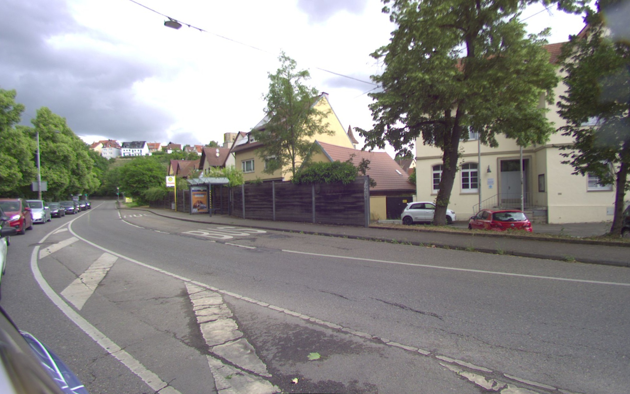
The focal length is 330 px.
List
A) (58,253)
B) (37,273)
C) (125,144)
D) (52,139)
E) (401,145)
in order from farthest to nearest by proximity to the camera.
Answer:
(52,139)
(125,144)
(401,145)
(58,253)
(37,273)

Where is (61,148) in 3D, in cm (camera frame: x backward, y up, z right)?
(-4879, 685, -3703)

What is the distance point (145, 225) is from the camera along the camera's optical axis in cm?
2104

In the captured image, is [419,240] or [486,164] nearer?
[419,240]

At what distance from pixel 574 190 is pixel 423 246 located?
52.0 feet

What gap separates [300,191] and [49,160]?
166ft

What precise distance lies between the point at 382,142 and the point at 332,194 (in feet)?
10.4

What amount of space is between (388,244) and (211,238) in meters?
6.84

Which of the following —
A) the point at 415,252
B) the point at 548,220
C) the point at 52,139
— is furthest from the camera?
the point at 52,139

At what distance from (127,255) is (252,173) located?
27988mm

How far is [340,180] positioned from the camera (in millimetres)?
13818

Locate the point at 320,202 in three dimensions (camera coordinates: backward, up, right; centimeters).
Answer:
(-1509, -29, 45)

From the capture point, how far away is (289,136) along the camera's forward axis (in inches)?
663

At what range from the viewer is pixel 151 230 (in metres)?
17.5

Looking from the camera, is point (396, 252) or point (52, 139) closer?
point (396, 252)

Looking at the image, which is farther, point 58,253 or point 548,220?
point 548,220

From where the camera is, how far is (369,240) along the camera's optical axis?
10.6m

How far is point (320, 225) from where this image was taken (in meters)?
15.0

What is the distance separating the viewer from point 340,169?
555 inches

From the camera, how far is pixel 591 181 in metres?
19.2

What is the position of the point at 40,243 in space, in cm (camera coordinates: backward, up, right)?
(-1177, -167, -968)

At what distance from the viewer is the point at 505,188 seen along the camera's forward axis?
76.9 feet

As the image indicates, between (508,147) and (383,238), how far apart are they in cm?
1712
